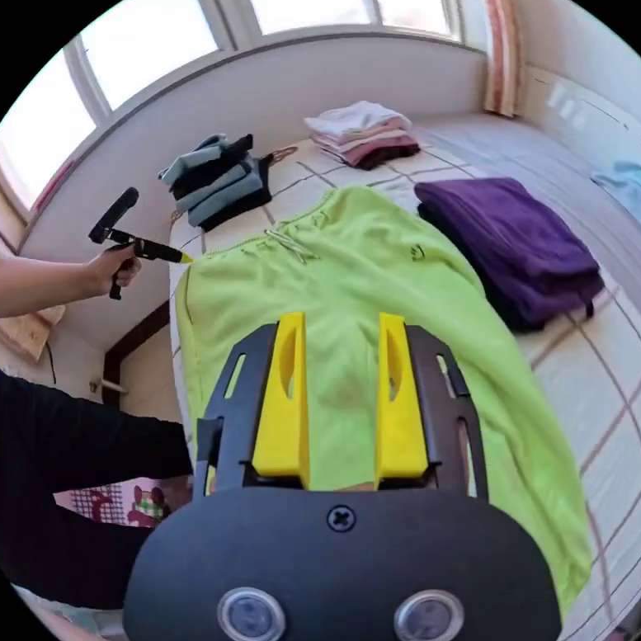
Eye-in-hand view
**Question:** Is pixel 314,157 farther from the camera than pixel 426,421?
**Answer:** yes

**Question:** Tell me which of pixel 189,164 and pixel 517,266 is more distant from the lens.
**Answer:** Pixel 189,164 is further.

**Question:** Tell me: pixel 533,292 or pixel 386,167, which is nearer the camera?
**Answer:** The nearer one is pixel 533,292.

**Question:** Give the depth of pixel 388,478 relative to the camera. Use inches.
**Answer:** The camera is 2.1 inches from pixel 388,478.

